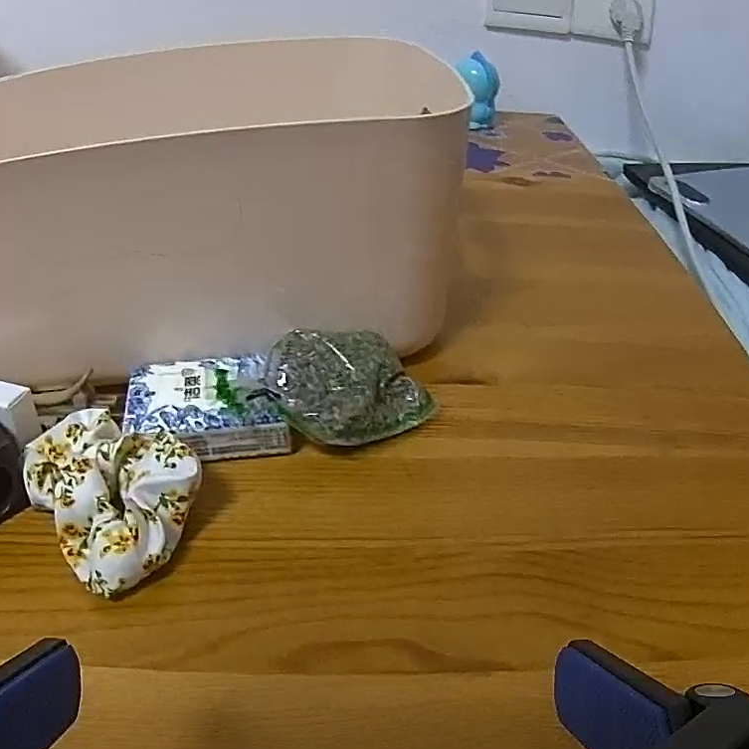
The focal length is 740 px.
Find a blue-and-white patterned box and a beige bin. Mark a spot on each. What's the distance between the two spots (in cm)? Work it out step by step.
Blue-and-white patterned box: at (196, 402), depth ≈ 28.0 cm
Beige bin: at (108, 218), depth ≈ 25.7 cm
Gap in the image plane ≈ 7.5 cm
Depth gap = 28.0 − 25.7 = 2.3 cm
Distance = √(gap in the image plane² + depth gap²) = √(7.5² + 2.3²) = 7.8 cm
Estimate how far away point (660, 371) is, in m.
0.33
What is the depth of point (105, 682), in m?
0.21
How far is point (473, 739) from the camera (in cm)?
19.7
